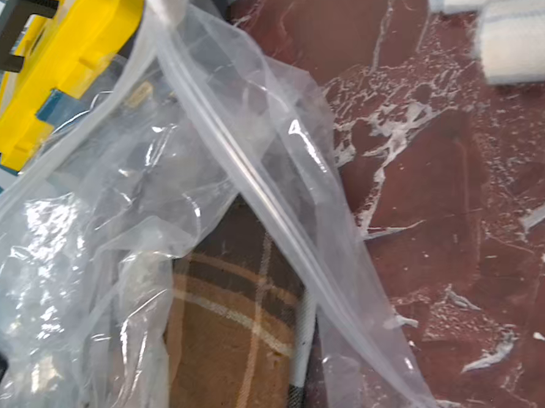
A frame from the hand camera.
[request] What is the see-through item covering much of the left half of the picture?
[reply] A clear plastic bag
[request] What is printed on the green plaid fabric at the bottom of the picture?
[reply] The plaid fabric is brown, not green, and only a pattern of lighter and darker stripes shows on it.
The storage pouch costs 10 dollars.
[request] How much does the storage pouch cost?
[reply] 10 dollars
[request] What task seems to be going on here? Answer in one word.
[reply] Packing
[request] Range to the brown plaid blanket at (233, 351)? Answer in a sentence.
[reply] I'd say 12 inches.
